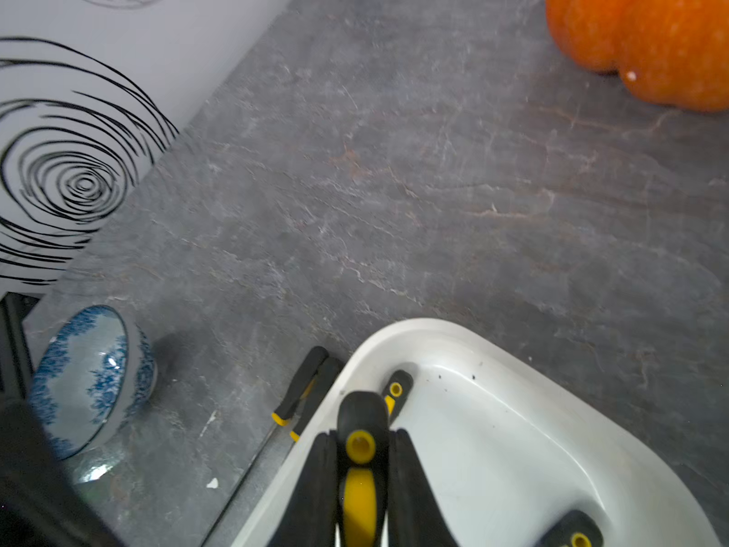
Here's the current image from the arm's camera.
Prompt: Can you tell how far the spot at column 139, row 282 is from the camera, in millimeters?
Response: 352 millimeters.

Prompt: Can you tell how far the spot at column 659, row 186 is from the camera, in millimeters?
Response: 209 millimeters.

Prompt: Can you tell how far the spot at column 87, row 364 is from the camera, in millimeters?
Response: 298 millimeters.

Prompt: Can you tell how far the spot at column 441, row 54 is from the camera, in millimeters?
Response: 312 millimeters.

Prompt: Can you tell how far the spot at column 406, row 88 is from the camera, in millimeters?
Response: 312 millimeters.

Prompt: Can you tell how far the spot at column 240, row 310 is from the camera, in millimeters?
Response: 291 millimeters.

